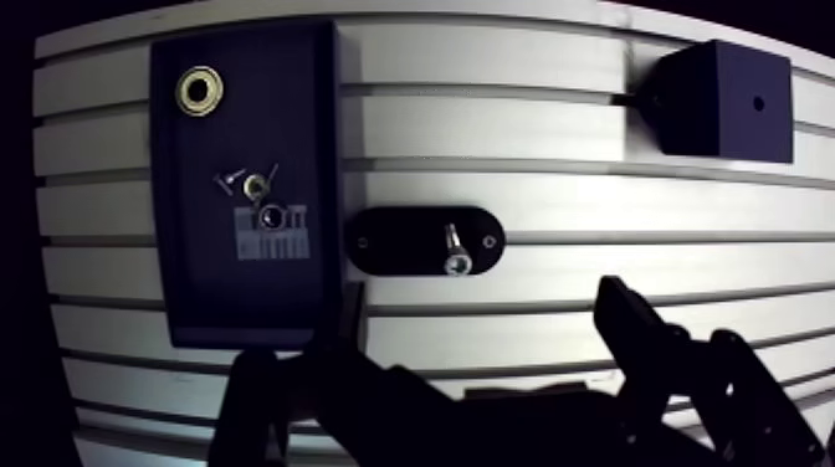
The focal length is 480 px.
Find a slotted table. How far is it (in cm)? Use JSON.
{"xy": [559, 162], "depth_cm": 31.7}
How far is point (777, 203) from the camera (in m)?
0.316
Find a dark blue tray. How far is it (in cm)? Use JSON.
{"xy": [298, 149], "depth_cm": 30.3}
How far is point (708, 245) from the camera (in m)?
0.322
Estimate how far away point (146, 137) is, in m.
0.306
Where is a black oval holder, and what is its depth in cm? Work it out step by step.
Position in the image: (385, 242)
Opposite edges: (344, 240), (506, 240)
Apparent size = 506 - 344 = 162 px
Physical size: about 10.6 cm
Depth = focal length * physical size / apparent size = 480 * 10.6 / 162 = 31.4 cm
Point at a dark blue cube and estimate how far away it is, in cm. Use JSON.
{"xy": [715, 92], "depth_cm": 23.6}
